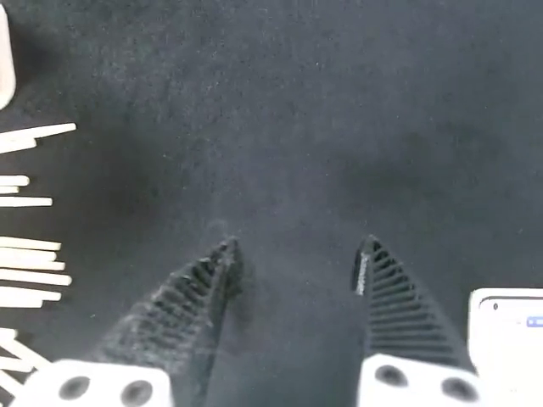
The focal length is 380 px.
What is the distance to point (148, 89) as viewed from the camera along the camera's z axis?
23.3cm

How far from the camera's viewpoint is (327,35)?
24.2cm

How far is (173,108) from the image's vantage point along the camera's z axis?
23.4 cm

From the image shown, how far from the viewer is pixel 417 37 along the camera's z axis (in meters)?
0.24

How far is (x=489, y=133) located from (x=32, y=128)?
11.07 inches

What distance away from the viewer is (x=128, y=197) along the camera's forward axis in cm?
23.1

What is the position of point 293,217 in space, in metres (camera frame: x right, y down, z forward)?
(0.017, 0.012, 0.238)

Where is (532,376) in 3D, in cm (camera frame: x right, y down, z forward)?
(17.0, 11.4, 24.4)

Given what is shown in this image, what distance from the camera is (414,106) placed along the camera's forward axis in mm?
245

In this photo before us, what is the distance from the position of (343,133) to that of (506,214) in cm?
11.8

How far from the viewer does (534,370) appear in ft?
0.80

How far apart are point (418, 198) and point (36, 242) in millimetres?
232

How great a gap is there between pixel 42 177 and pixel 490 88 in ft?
0.93

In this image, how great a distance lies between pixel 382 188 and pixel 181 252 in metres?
0.13

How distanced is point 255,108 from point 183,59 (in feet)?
0.17

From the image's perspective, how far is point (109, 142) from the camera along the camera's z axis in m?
0.23

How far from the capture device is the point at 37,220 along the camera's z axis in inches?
8.92

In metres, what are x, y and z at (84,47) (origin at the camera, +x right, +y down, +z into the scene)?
(-0.108, -0.089, 0.230)
